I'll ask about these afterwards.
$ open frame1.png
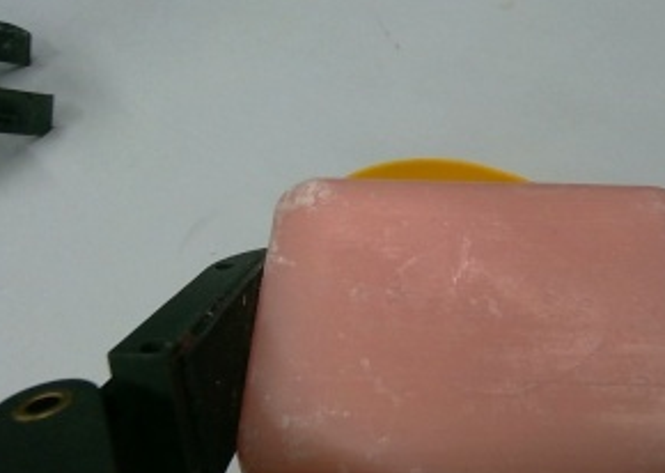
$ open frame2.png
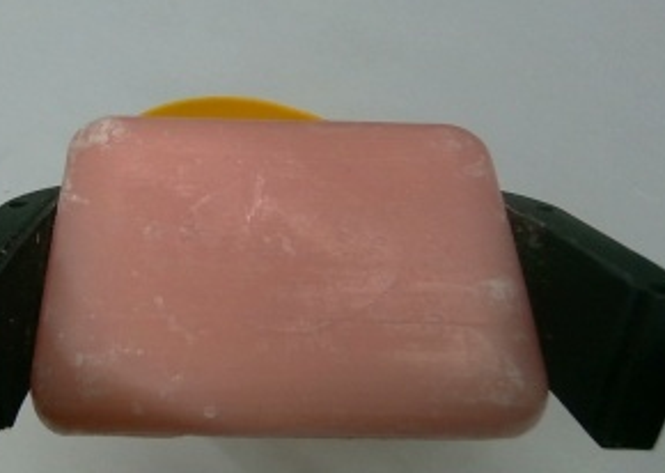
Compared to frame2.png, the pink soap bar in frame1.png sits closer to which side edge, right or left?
right
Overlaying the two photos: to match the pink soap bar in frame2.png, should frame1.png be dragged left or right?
left
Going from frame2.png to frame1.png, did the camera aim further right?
no
